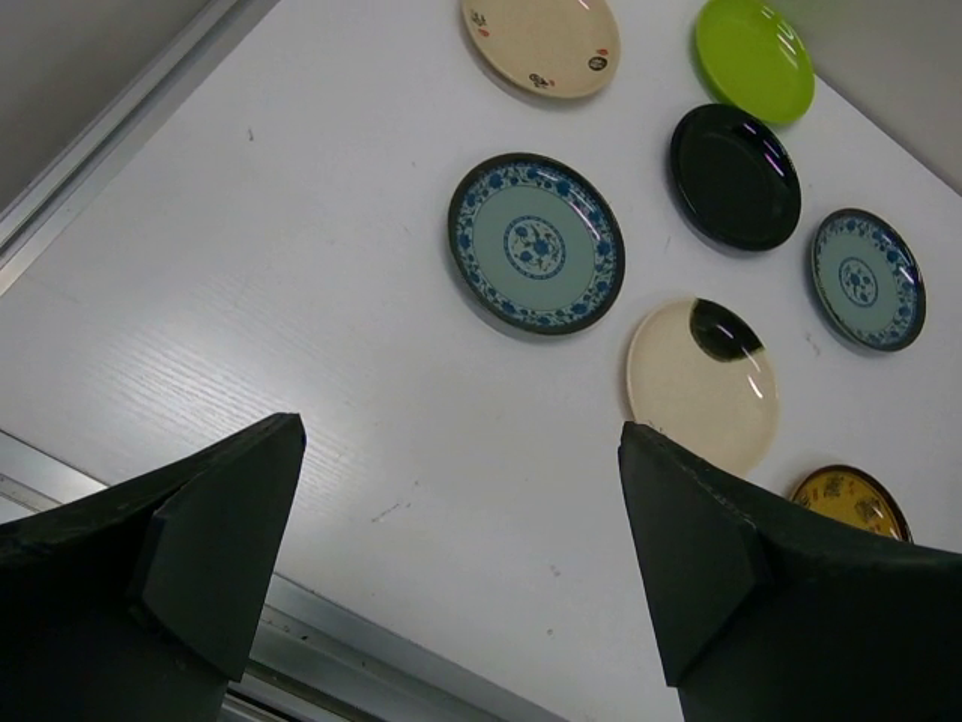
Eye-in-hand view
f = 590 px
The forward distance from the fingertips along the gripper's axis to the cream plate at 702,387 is 22.1 cm.
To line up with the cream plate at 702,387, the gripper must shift right.
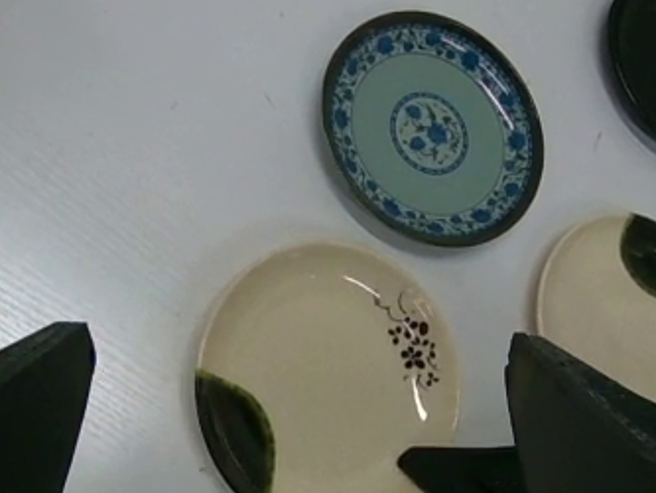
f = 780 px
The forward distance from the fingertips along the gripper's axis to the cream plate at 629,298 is 22.2 cm.
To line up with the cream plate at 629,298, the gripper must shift right.
